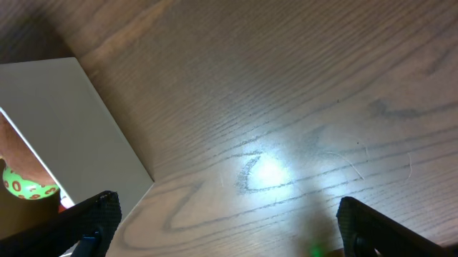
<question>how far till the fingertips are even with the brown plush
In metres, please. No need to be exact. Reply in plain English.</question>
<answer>About 0.11 metres.</answer>
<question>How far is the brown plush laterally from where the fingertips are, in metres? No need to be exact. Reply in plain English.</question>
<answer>Roughly 0.20 metres left.</answer>
